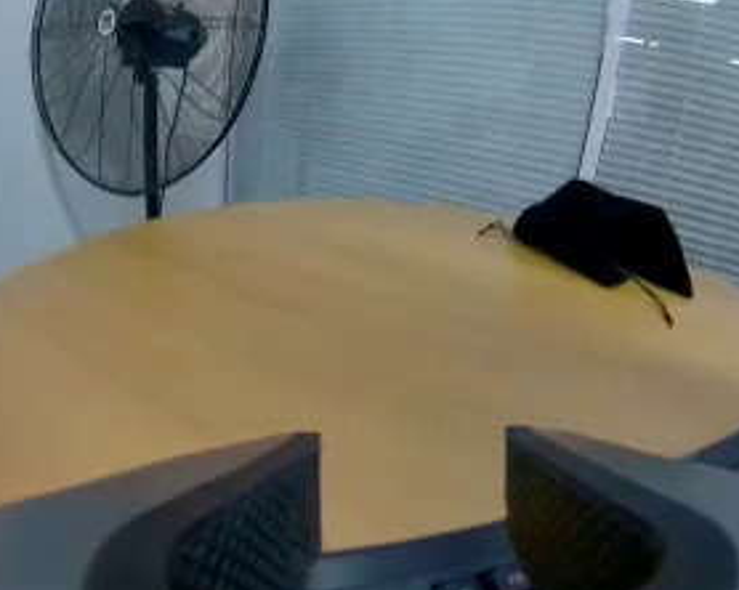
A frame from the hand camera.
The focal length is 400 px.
How much distance lies between the surface at (x=458, y=182) and the surface at (x=102, y=176), point to point in centimetres?
Answer: The surface at (x=102, y=176) lies at a distance from the surface at (x=458, y=182) of about 84.7 centimeters.
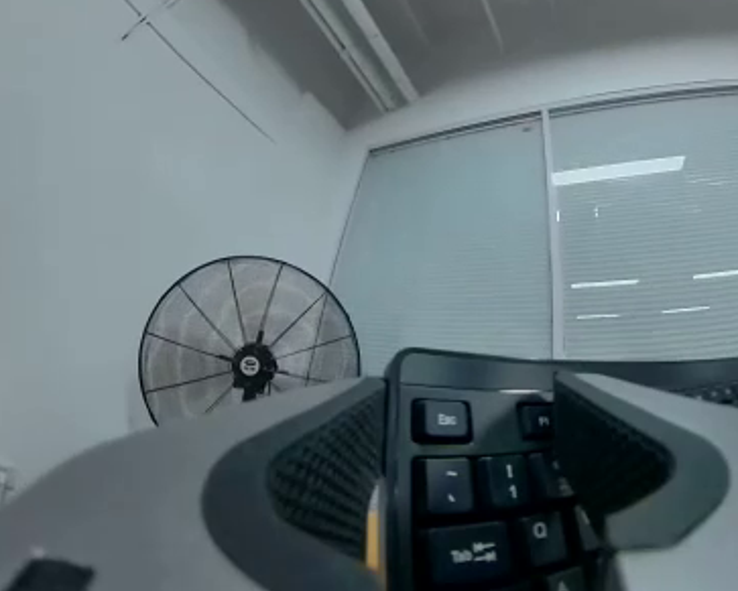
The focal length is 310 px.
How much distance lies between the surface at (x=411, y=173) and the surface at (x=692, y=181), point to point in centimetres?
Answer: The surface at (x=692, y=181) lies at a distance from the surface at (x=411, y=173) of about 123.1 centimeters.
